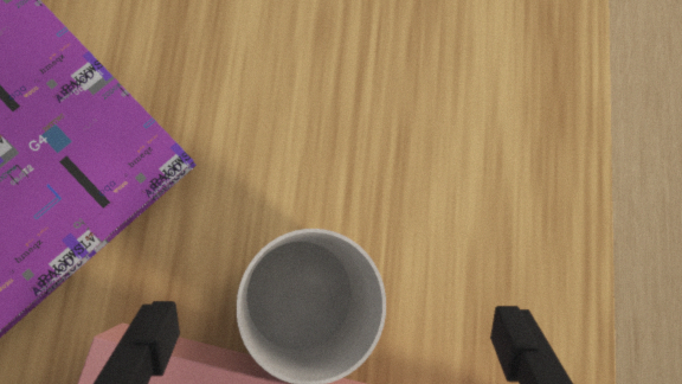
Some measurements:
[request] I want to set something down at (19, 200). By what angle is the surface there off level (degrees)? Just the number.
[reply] 0
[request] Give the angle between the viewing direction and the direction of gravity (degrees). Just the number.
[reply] 12
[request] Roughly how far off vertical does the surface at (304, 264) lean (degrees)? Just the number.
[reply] 90
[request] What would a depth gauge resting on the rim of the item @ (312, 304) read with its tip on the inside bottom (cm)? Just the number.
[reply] 6
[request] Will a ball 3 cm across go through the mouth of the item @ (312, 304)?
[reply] Yes
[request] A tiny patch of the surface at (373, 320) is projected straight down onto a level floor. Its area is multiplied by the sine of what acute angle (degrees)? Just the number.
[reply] 1
